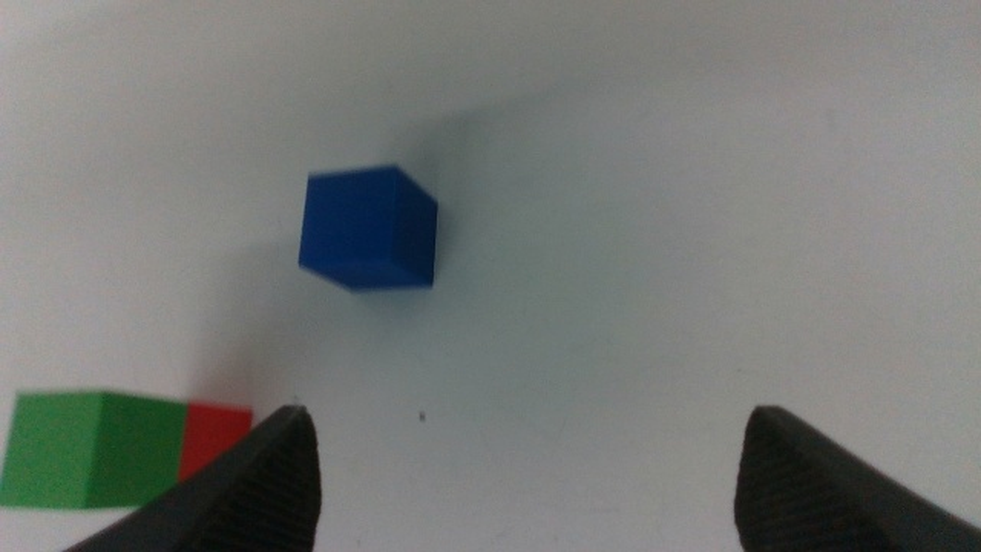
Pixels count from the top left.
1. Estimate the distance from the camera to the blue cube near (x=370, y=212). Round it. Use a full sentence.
Along the camera's viewing axis, the blue cube near (x=370, y=212) is 34 centimetres out.
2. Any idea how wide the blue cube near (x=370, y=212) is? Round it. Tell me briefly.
The blue cube near (x=370, y=212) measures 7 centimetres across.
